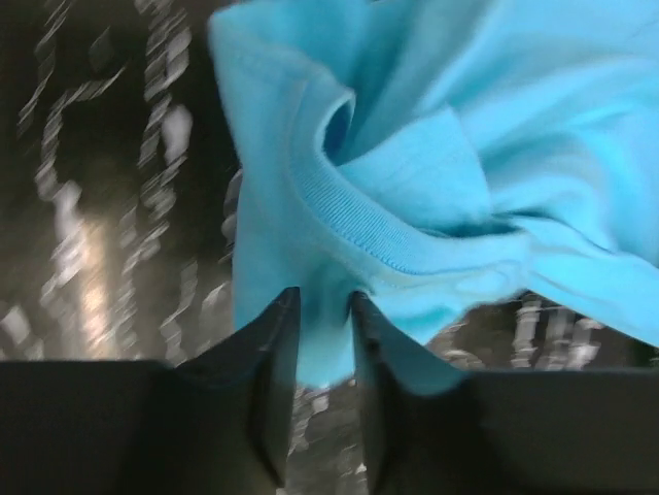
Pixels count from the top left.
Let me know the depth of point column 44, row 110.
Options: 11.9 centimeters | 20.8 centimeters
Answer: 20.8 centimeters
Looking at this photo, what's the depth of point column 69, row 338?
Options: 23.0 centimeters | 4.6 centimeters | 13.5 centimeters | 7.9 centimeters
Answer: 23.0 centimeters
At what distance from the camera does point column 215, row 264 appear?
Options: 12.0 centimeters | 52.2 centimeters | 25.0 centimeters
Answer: 25.0 centimeters
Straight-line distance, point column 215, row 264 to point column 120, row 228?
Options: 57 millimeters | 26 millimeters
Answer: 57 millimeters
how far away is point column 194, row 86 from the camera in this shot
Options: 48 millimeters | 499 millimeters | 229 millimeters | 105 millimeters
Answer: 229 millimeters
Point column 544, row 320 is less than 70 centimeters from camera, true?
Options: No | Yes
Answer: Yes
